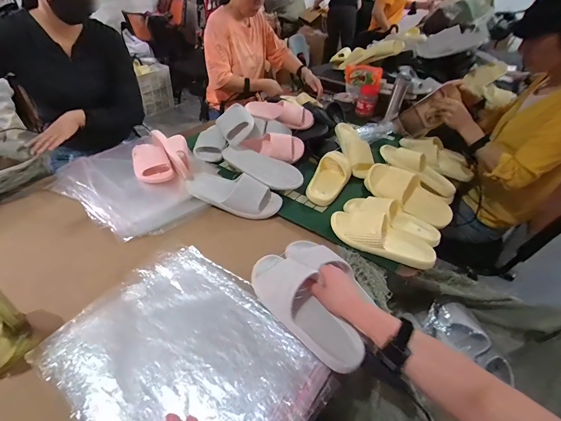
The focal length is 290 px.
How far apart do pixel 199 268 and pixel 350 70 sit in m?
1.44

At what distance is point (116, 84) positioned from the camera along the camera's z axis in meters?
1.09

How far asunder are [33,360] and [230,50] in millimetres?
1440

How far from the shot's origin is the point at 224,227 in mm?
804

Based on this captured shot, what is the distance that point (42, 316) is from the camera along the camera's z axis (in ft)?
1.75

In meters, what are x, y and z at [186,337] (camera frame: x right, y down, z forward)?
(-0.175, 0.236, 0.530)

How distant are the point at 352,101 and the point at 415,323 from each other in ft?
3.97

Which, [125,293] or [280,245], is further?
[280,245]

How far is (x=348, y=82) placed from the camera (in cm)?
166.1

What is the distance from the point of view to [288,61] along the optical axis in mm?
1648

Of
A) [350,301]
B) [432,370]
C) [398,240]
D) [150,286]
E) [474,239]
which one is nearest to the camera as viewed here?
[432,370]

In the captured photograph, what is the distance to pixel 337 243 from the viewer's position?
0.74 m

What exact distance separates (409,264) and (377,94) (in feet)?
3.98

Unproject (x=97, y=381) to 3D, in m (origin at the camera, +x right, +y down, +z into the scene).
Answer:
(-0.289, 0.269, 0.448)

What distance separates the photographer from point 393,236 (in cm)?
74.3

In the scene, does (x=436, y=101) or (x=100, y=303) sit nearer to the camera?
(x=100, y=303)

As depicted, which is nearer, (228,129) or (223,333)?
(223,333)

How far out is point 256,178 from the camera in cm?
87.6

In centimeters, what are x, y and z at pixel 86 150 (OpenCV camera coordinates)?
(-75.0, -23.3, 108.7)

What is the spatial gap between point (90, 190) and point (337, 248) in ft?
2.35

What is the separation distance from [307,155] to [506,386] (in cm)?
84.7

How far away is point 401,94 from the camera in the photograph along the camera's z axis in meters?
1.47

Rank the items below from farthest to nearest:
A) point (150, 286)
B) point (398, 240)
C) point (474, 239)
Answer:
point (474, 239)
point (398, 240)
point (150, 286)
